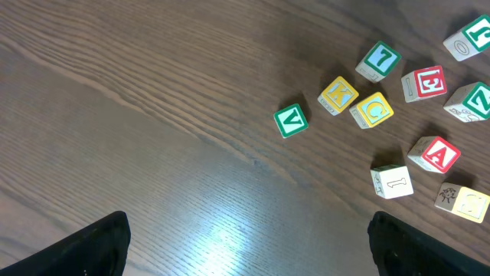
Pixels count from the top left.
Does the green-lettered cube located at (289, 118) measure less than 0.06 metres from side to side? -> Yes.
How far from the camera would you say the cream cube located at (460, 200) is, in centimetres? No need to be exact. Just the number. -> 26
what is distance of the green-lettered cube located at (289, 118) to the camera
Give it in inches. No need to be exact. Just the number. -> 11
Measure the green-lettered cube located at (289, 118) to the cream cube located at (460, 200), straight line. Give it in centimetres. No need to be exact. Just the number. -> 20
